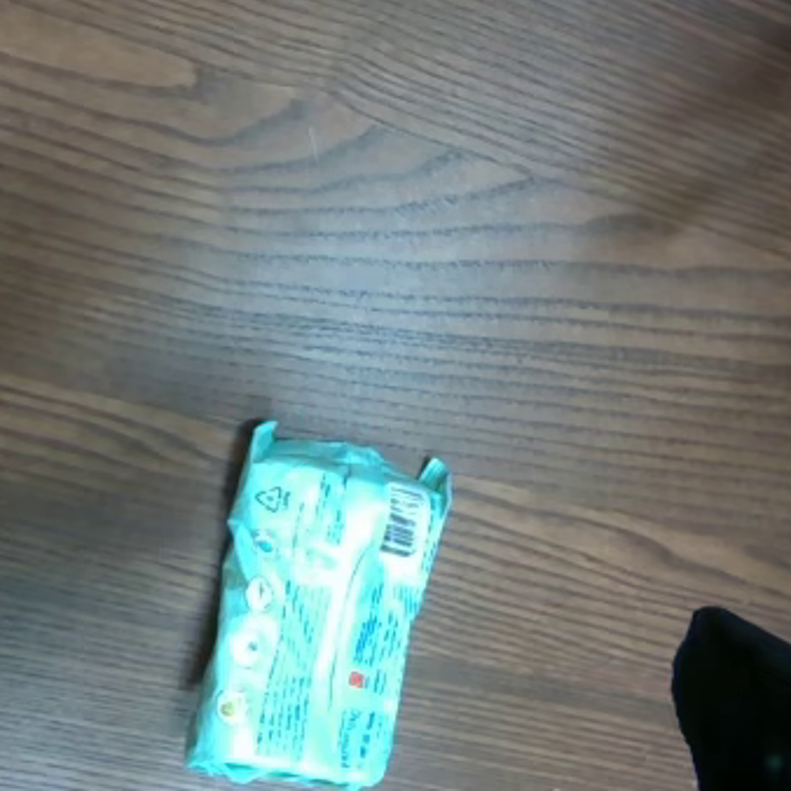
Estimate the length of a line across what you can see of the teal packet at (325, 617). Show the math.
True size: about 6.7 cm
Edges: (223, 594), (408, 636)
Apparent size = sqrt((408 - 223)^2 + (636 - 594)^2) = 190 px
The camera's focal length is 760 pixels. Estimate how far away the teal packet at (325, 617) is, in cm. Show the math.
Depth = focal length * true size / apparent size = 760 * 6.7 / 190 = 26.8 cm
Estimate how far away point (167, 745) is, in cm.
28.8
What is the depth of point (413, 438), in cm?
29.5
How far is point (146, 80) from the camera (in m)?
0.269
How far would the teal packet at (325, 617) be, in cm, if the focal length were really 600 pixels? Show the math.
Depth = focal length * true size / apparent size = 600 * 6.7 / 190 = 21.2 cm
